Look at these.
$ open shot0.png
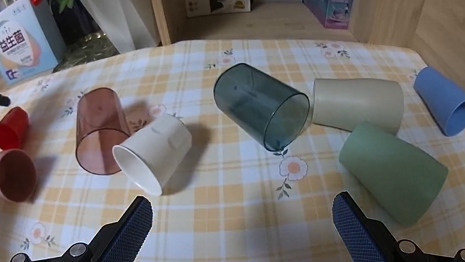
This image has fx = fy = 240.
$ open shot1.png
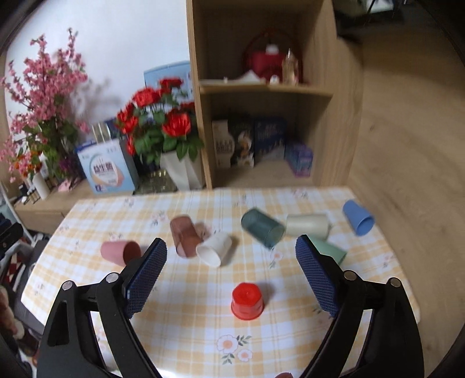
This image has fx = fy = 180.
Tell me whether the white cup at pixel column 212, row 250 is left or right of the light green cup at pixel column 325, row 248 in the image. left
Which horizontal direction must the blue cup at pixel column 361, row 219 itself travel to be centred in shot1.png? left
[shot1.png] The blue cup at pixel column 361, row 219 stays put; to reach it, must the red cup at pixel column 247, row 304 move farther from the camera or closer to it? farther
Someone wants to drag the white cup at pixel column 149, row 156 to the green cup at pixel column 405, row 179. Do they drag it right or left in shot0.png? right
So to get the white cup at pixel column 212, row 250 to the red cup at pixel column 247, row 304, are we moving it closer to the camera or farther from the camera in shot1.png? closer
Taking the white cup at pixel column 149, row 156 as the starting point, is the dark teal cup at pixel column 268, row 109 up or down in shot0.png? up
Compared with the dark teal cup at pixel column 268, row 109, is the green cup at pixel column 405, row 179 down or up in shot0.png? down
